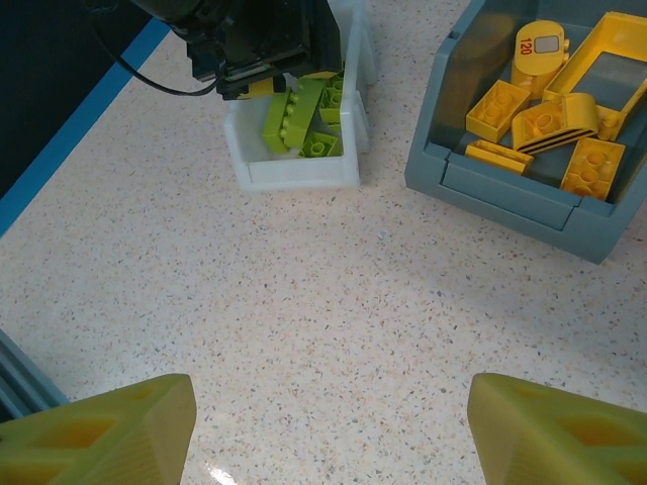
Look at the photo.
From the hand's current position, the grey bin @ <584, 226> is to the right.
The fingertips would draw level with the grey bin @ <584, 226> after a forward move of 6.7 in.
The lateral move that lines the hand up with the green lego @ <317, 146> is 0.4 in left.
Measured from the camera, the green lego @ <317, 146> is 15.3 in away.
